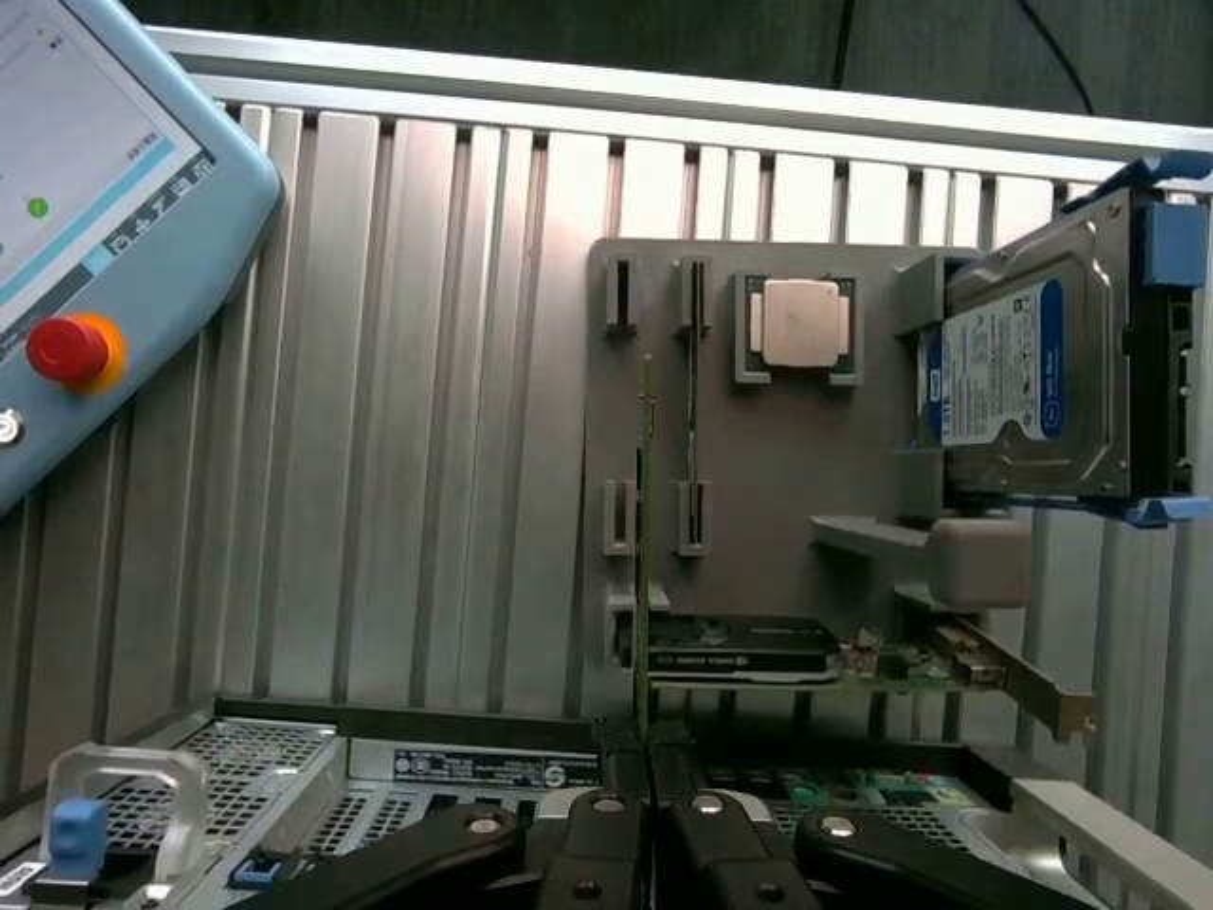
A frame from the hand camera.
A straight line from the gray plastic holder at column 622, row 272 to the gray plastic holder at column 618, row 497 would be 0.11 m long.
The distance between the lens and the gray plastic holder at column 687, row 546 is 0.36 m.
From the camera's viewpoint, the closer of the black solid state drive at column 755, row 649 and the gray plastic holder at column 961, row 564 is the gray plastic holder.
